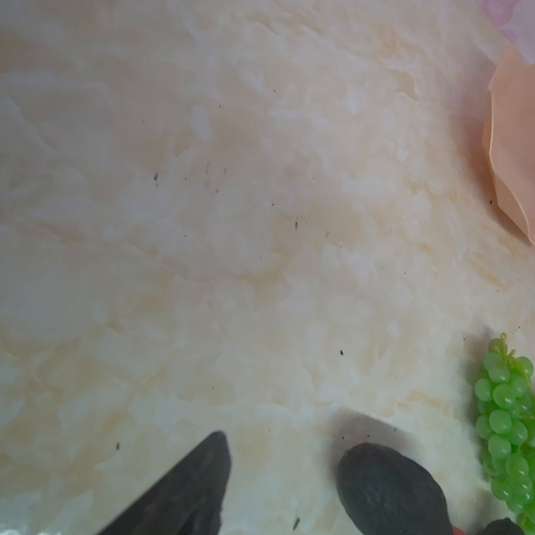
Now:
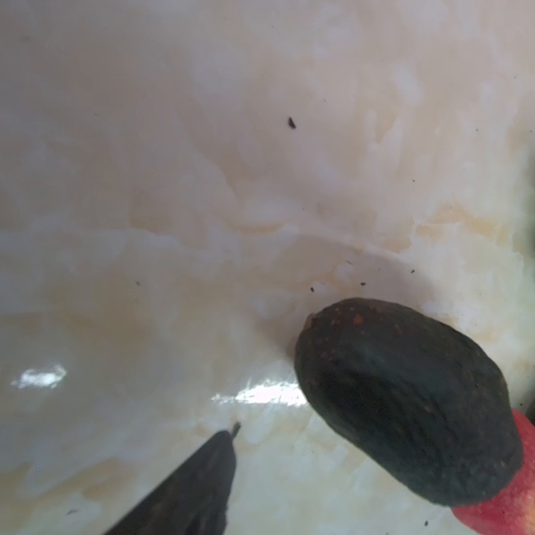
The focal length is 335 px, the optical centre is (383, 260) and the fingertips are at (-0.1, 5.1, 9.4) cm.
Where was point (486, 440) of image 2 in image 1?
[431, 523]
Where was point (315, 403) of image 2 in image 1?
[344, 499]
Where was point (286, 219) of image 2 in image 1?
[335, 398]
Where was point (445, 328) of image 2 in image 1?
[414, 464]
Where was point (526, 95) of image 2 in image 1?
[455, 329]
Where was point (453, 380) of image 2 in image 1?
[414, 488]
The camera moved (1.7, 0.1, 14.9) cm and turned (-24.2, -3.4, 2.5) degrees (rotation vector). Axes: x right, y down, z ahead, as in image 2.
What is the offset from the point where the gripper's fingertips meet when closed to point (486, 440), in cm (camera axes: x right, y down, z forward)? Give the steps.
In image 1: (431, 523)
Lens distortion: small, but non-square pixels can throw off triangulation
Estimated depth ≈ 10.8 cm
Right of the camera ≈ 3.3 cm
Down from the camera ≈ 5.4 cm
Offset = (right, down, depth) - fingertips = (3.3, 5.4, 10.8) - (-0.1, 5.1, 9.4) = (3.4, 0.3, 1.4) cm
Would the fingertips close on that exact spot? maybe
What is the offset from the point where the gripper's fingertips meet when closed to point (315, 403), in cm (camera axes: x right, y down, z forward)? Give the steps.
In image 1: (344, 499)
Lens distortion: small, but non-square pixels can throw off triangulation
Estimated depth ≈ 10.4 cm
Right of the camera ≈ -2.1 cm
Down from the camera ≈ 4.2 cm
Offset = (right, down, depth) - fingertips = (-2.1, 4.2, 10.4) - (-0.1, 5.1, 9.4) = (-2.0, -0.9, 1.0) cm
Would the fingertips close on that exact spot? maybe
